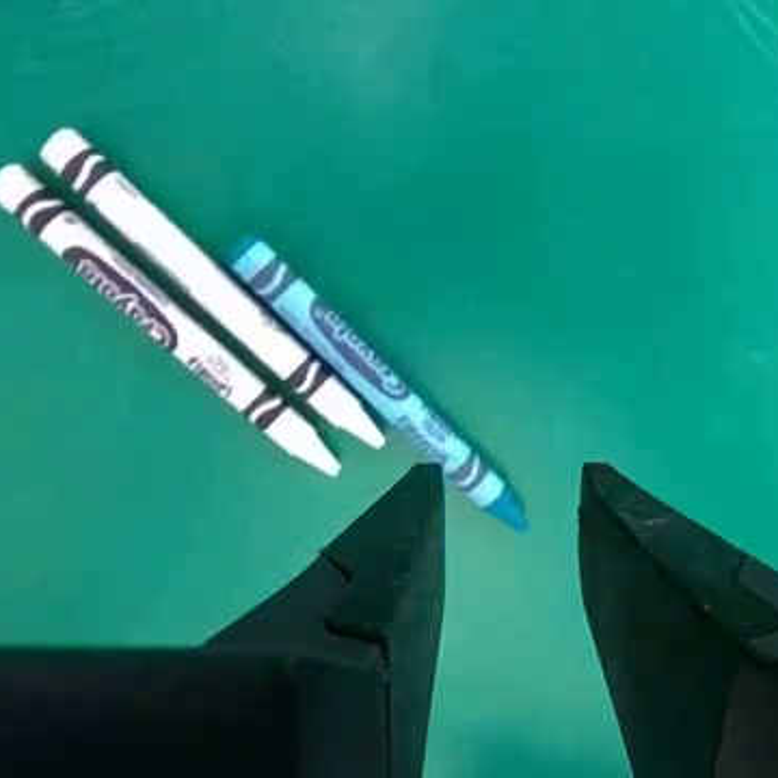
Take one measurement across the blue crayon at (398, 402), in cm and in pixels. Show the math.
Physical span ≈ 9.2 cm
Opposite edges: (238, 247), (525, 525)
Span in pixels = √((525 − 238)² + (525 − 247)²) = 400 px
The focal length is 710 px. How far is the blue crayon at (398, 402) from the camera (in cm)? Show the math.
Depth = focal length × physical span ÷ span in pixels = 710 × 9.2 ÷ 400 = 16.3 cm
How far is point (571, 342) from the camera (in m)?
0.161
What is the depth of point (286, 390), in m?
0.160
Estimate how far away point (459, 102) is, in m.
0.145
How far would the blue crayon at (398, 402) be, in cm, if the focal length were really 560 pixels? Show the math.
Depth = focal length × physical span ÷ span in pixels = 560 × 9.2 ÷ 400 = 12.9 cm
